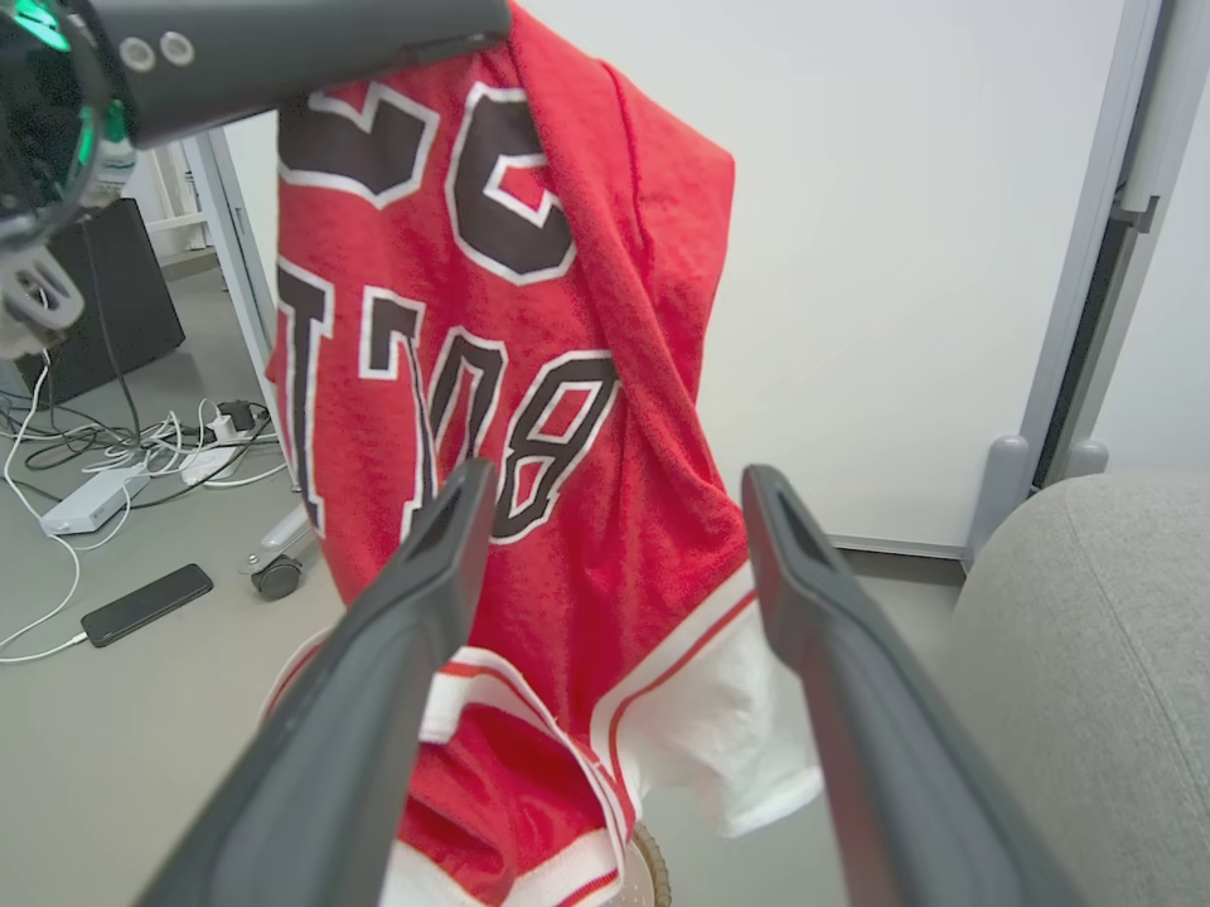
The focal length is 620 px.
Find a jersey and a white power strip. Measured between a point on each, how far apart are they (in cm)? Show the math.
Jersey: pixel (508, 197), depth ~ 14.2 cm
White power strip: pixel (82, 512), depth ~ 104.1 cm
Gap across the image ~ 93.5 cm
Depth gap = 104.1 - 14.2 = 89.9 cm
Total distance = sqrt(gap across the image**2 + depth gap**2) = sqrt(93.5**2 + 89.9**2) = 129.7 cm
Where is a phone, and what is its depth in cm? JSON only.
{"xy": [167, 593], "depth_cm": 87.5}
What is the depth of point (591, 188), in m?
0.141
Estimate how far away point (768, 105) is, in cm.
59.1
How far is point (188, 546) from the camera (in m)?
0.987
